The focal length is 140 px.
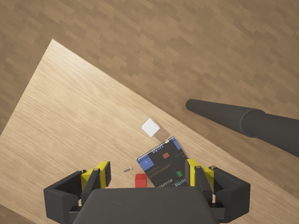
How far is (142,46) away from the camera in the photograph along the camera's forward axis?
1.027 meters

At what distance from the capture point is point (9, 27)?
1.008 meters

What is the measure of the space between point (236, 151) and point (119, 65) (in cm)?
110.7

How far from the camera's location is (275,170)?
115.5cm

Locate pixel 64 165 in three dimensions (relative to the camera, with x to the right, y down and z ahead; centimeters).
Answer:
(-28.0, 17.7, 47.3)

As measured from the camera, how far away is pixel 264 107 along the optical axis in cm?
108.7

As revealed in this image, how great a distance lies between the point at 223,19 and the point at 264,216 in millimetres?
1135

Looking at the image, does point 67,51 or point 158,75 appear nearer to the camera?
point 67,51

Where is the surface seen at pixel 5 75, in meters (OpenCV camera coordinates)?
(-1.052, -0.268, 1.052)

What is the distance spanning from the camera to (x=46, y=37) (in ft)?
3.339

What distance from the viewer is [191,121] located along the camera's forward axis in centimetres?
110.0

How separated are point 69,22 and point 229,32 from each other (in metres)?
1.121

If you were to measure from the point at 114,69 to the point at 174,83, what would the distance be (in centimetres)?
45.2

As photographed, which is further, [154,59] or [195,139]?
[154,59]

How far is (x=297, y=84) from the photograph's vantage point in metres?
1.064

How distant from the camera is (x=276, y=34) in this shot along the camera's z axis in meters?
1.017

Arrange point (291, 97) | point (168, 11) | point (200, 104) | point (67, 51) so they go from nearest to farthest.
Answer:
point (67, 51) → point (200, 104) → point (168, 11) → point (291, 97)
